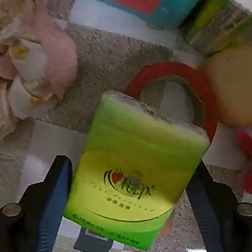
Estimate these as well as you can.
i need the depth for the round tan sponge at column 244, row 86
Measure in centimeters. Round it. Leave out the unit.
13
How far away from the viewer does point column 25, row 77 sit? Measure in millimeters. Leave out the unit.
108
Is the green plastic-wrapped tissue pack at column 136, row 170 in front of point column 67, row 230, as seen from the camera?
Yes.
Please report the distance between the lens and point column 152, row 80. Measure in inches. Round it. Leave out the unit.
6
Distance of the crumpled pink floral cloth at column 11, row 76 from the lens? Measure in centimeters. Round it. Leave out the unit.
11
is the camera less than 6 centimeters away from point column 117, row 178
No.
